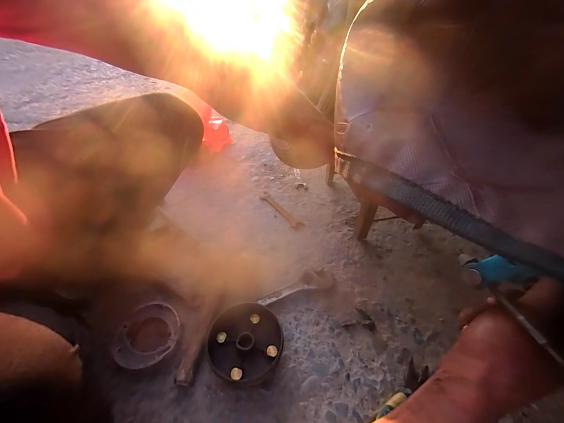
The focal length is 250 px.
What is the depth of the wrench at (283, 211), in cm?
78.5
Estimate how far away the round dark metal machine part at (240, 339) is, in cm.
48.0
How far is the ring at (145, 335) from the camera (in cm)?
49.4
